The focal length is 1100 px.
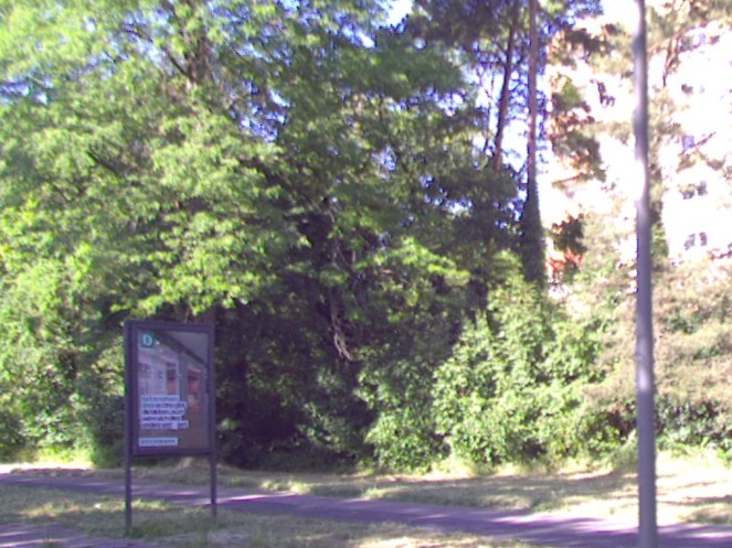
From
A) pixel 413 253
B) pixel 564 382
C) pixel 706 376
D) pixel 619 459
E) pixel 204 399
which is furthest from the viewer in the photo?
pixel 413 253

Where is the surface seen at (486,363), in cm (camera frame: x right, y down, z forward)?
(298, 211, 2677)

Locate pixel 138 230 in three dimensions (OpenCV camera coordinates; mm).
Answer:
(-6087, -1074, 31350)

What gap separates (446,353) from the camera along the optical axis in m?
27.8

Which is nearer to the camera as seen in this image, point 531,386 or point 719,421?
point 719,421

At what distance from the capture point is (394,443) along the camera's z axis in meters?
27.3

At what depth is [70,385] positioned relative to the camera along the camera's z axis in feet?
114

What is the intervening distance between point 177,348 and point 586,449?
10.9 metres

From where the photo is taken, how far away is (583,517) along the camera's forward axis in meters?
15.7

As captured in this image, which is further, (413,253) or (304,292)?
(304,292)

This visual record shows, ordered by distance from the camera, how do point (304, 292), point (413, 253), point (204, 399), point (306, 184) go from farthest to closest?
1. point (306, 184)
2. point (304, 292)
3. point (413, 253)
4. point (204, 399)

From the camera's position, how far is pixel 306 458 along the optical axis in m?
30.1

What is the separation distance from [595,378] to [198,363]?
11.5 m

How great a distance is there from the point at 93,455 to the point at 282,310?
25.6 ft

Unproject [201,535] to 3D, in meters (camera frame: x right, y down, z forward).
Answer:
(-2.31, 3.61, 15.71)

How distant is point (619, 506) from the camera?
16.3 m

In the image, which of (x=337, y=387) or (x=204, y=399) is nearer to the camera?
(x=204, y=399)

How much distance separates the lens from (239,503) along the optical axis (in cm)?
2029

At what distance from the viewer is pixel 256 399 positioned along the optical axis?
115ft

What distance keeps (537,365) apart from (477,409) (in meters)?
1.80

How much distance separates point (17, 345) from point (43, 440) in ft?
16.1

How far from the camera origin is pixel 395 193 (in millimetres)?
35207

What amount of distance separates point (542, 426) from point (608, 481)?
3511mm
